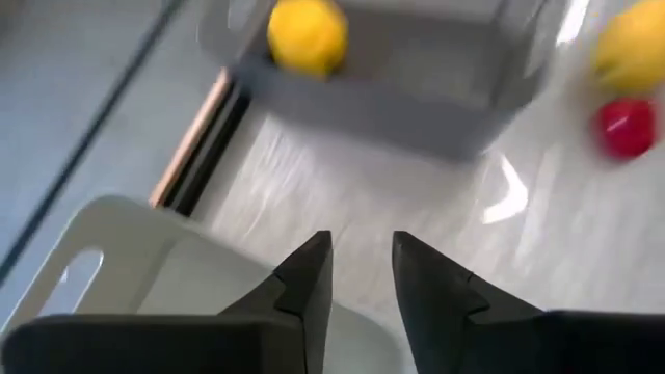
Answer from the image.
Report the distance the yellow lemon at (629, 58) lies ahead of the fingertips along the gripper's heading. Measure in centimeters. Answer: 11
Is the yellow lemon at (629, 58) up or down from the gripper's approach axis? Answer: up
